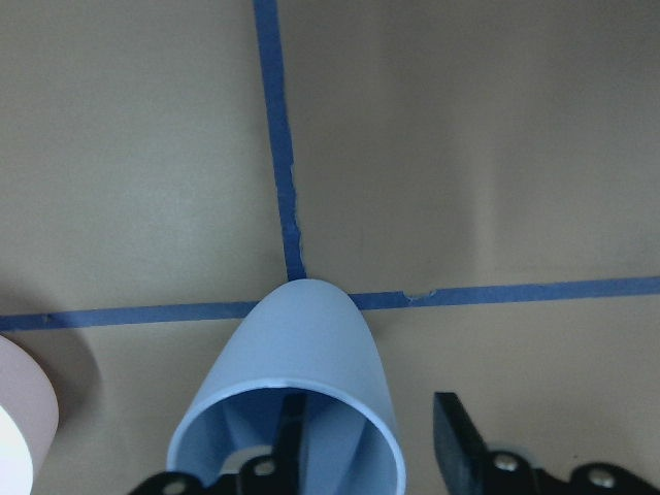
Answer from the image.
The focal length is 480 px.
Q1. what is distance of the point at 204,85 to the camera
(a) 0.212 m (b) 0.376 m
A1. (a)

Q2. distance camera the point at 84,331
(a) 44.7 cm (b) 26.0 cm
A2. (b)

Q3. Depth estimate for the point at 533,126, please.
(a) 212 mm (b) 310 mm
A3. (a)

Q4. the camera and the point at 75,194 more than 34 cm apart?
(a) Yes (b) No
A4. (b)

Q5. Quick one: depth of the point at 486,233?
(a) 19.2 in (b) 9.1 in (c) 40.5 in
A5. (b)

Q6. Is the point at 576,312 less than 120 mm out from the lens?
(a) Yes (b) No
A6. (b)

